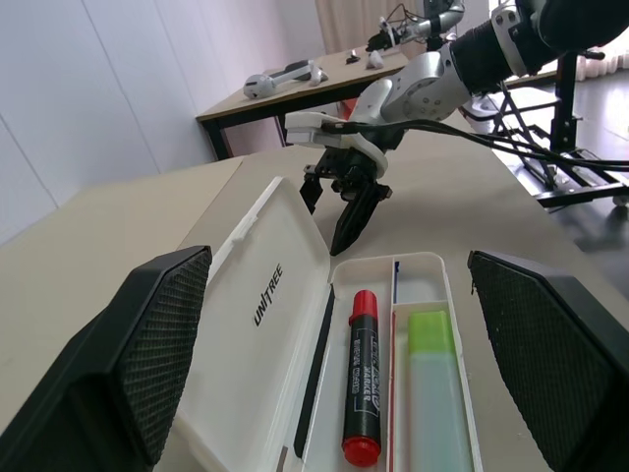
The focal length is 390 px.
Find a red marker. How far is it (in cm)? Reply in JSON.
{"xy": [363, 389], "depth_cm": 20.8}
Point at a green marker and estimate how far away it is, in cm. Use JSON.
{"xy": [430, 392], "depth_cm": 20.4}
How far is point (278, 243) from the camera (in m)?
0.270
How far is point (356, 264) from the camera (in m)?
0.326
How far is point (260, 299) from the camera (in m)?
0.229
